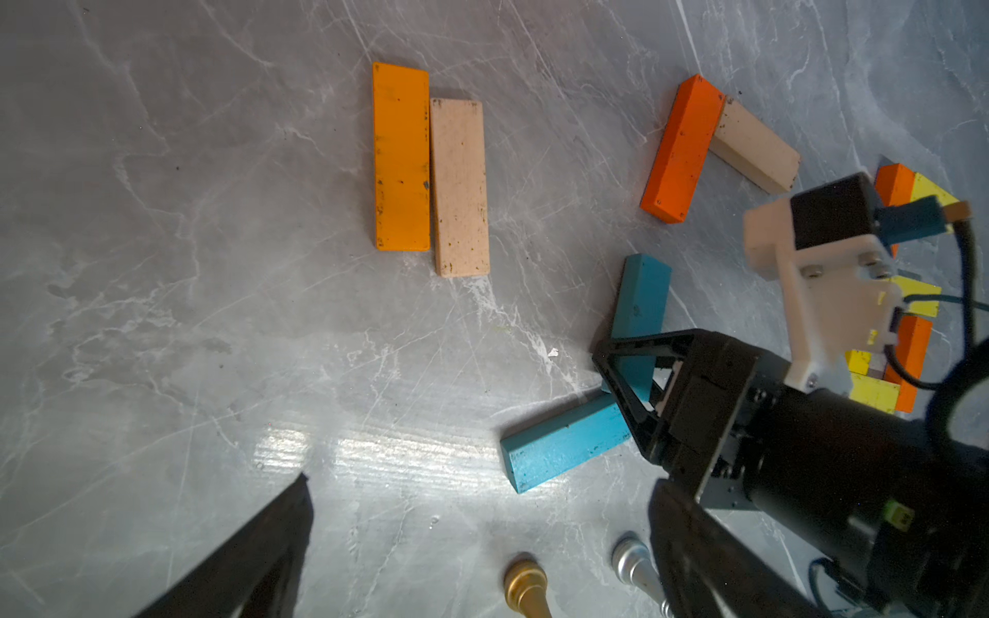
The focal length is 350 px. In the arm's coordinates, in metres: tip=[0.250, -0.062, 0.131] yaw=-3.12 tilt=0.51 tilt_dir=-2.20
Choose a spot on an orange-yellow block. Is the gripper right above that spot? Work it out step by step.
Orange-yellow block: pixel (399, 84)
Spot straight below the gripper: (420, 379)
Offset right in the picture: about -0.012 m
Offset up in the picture: about 0.149 m
Picture right, in the arm's axes = (cos(yaw), sin(yaw)) = (cos(-3.12), sin(-3.12)) = (-1.000, -0.022)
Picture up, in the arm's axes = (-sin(yaw), cos(yaw)) = (0.022, -1.000)
Move = offset right * picture right + offset up * picture up = -0.012 * (-1.000, -0.022) + 0.149 * (0.022, -1.000) = (0.015, -0.149) m
Goal = tip + move = (0.250, -0.062) + (0.015, -0.149) = (0.265, -0.211) m
Length of the move = sqrt(0.015^2 + (-0.149)^2) = 0.150 m
Lined up (within 0.02 m)? 0.150 >= 0.02, so no
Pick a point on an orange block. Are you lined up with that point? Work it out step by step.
Orange block: pixel (698, 104)
Spot straight below the gripper: (420, 379)
Offset right in the picture: about 0.187 m
Offset up in the picture: about 0.167 m
Picture right, in the arm's axes = (cos(yaw), sin(yaw)) = (cos(-3.12), sin(-3.12)) = (-1.000, -0.022)
Picture up, in the arm's axes = (-sin(yaw), cos(yaw)) = (0.022, -1.000)
Move = offset right * picture right + offset up * picture up = 0.187 * (-1.000, -0.022) + 0.167 * (0.022, -1.000) = (-0.183, -0.171) m
Goal = tip + move = (0.250, -0.062) + (-0.183, -0.171) = (0.067, -0.233) m
Length of the move = sqrt((-0.183)^2 + (-0.171)^2) = 0.250 m
Lined up (within 0.02 m)? 0.250 >= 0.02, so no
